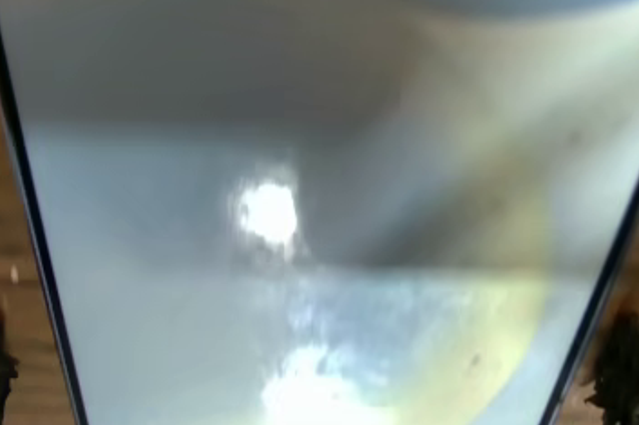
Q1. What is the current distance between the fingertips and the phone (cm)?
A1. 5.5 cm.

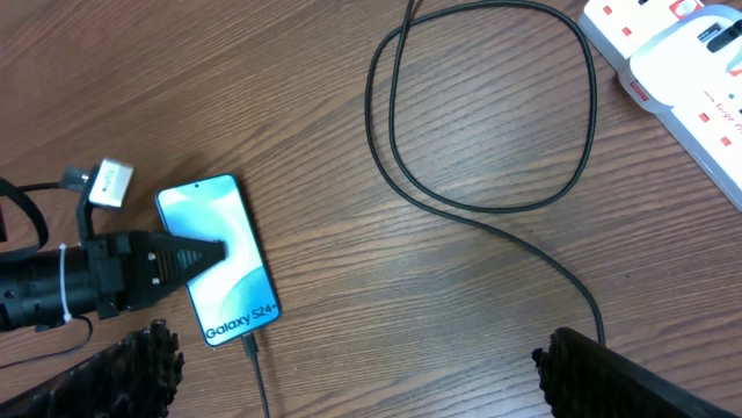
Q2. What is the current distance between the fingertips and the phone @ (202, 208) (cm)?
A2. 32.7 cm.

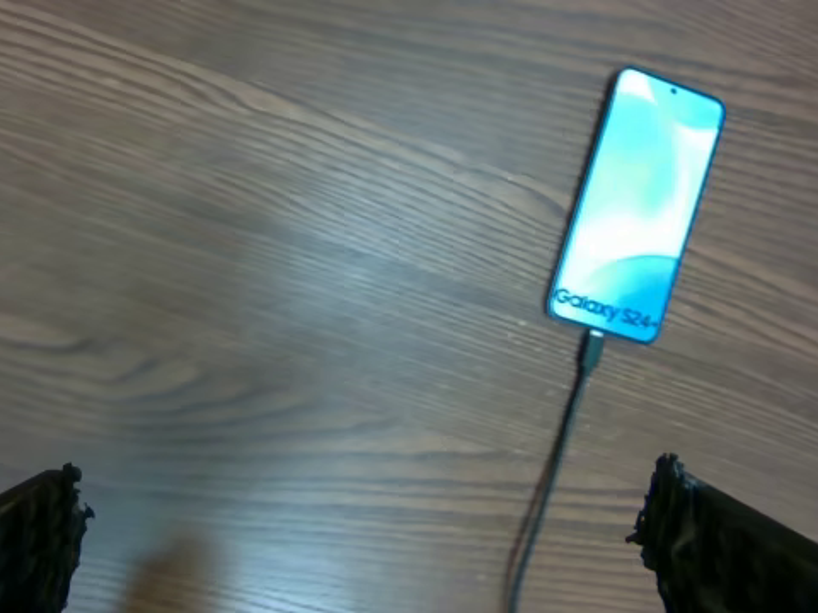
Q3. What is the current distance between the fingertips and the phone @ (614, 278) (cm)?
A3. 29.7 cm.

